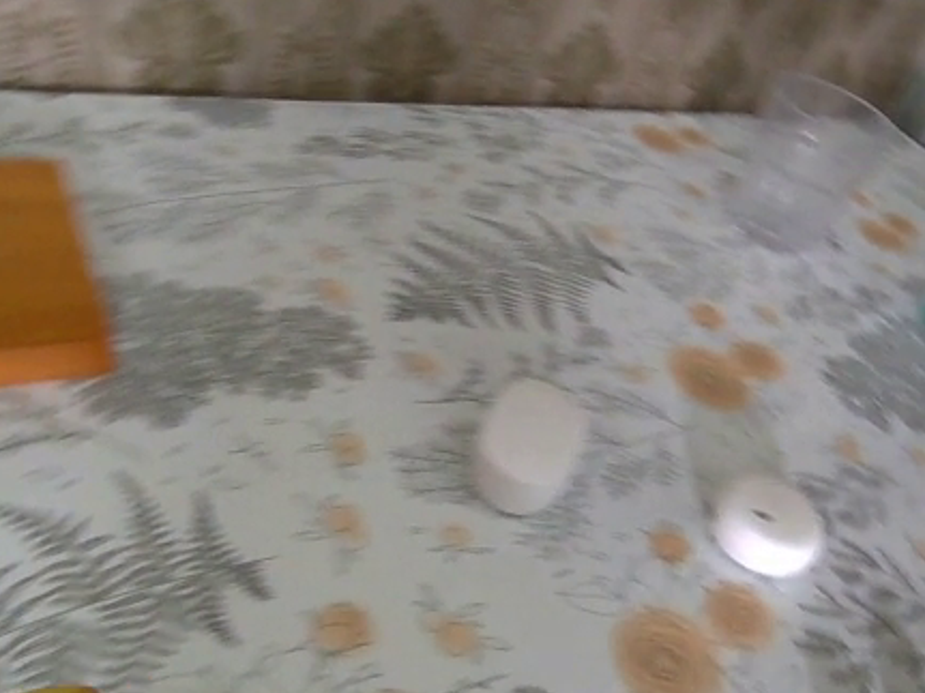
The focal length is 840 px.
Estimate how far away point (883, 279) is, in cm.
57.3
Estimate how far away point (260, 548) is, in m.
0.285
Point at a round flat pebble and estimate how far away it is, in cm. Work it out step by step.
Pixel: (767, 526)
Endpoints: (717, 501), (819, 552)
Span in pixels = √((819 − 717)² + (552 − 501)²) = 114 px
Physical span ≈ 4.6 cm
Depth = focal length × physical span ÷ span in pixels = 840 × 4.6 ÷ 114 = 33.9 cm
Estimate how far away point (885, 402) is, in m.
0.465
